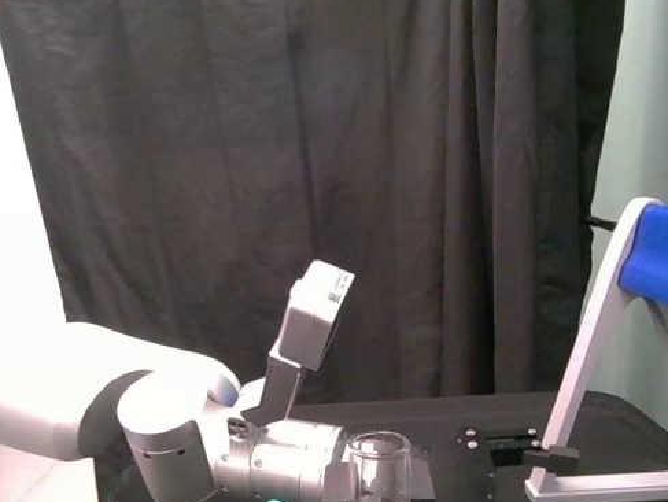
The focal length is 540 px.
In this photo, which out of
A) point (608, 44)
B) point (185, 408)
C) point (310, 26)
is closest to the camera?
point (185, 408)

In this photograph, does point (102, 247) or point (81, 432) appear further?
point (102, 247)

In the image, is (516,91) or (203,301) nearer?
(516,91)

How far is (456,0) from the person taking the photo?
0.957 m

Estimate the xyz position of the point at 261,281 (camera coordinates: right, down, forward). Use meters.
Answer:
(-0.162, 0.070, 1.209)

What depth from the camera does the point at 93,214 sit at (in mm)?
1236

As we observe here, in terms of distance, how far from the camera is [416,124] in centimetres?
108.6

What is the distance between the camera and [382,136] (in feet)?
3.727

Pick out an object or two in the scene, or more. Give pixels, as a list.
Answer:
- tube [376, 479]

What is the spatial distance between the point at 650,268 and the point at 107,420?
0.422 m

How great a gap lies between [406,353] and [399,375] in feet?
0.216

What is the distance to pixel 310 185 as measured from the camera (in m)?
1.170

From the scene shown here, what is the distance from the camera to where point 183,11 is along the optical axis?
3.794ft

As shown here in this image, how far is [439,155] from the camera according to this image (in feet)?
3.451

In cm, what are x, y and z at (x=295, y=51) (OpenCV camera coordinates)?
(-7.8, -40.7, 113.4)

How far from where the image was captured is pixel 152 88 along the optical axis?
118.6cm

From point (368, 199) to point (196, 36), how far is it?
49.3 cm

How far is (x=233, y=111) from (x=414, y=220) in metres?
0.446
